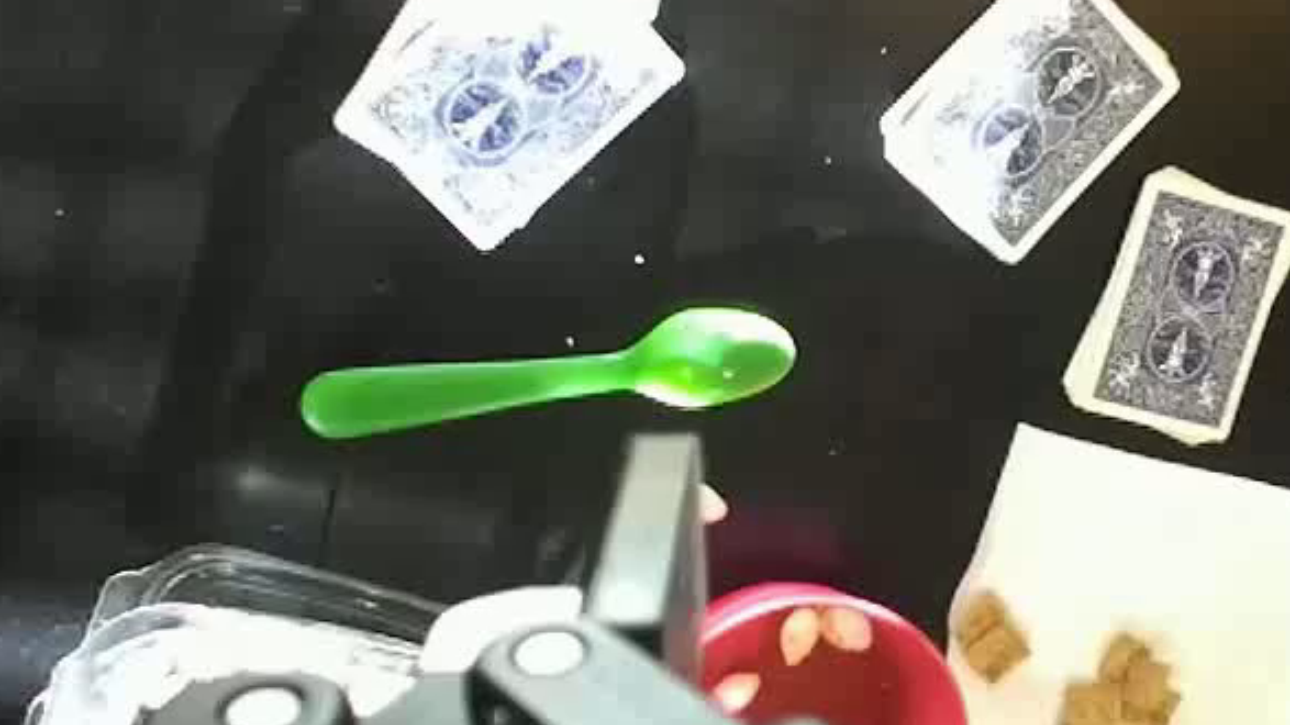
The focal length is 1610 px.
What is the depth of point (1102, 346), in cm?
58.2
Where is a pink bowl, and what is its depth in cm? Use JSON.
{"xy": [882, 695], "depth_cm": 58.7}
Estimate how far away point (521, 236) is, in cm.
52.4
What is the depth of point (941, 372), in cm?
57.0
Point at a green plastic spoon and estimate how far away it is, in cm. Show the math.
Position in the image: (715, 354)
Edge pixels: (306, 425), (791, 342)
Apparent size = sqrt((791 - 306)^2 + (425 - 342)^2) = 492 px
True size: about 16.0 cm
Distance from the camera = focal length * true size / apparent size = 1610 * 16.0 / 492 = 52.4 cm
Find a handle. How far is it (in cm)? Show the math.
Position in the image: (363, 403)
Edge pixels: (301, 409), (628, 368)
Apparent size = sqrt((628 - 301)^2 + (409 - 368)^2) = 330 px
True size: about 10.5 cm
Distance from the camera = focal length * true size / apparent size = 1610 * 10.5 / 330 = 51.2 cm
